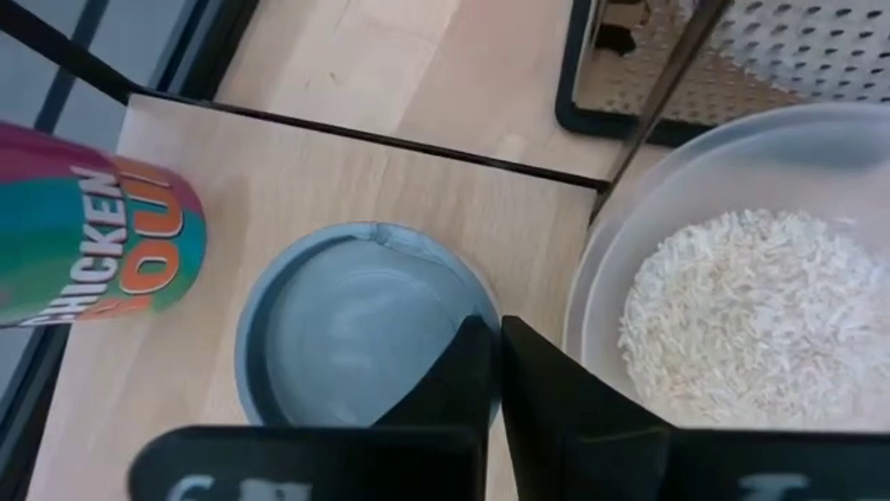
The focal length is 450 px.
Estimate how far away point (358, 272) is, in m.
0.119
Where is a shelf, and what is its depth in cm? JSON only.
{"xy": [320, 181], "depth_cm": 17.2}
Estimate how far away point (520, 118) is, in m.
0.201
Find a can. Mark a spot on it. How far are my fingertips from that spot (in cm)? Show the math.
Where the fingertips would meet: pixel (490, 333), depth ≈ 11.0 cm
Can: pixel (104, 240), depth ≈ 13.7 cm
Forward = object depth − fingertip depth = 13.7 − 11.0 = 2.7 cm
Right of the fingertips ≈ -11.6 cm
Down from the fingertips ≈ -2.4 cm
Straight-line distance = √(forward² + right² + down²) = √(2.7² + (-11.6)² + (-2.4)²) = 12.1 cm
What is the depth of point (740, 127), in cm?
13.9
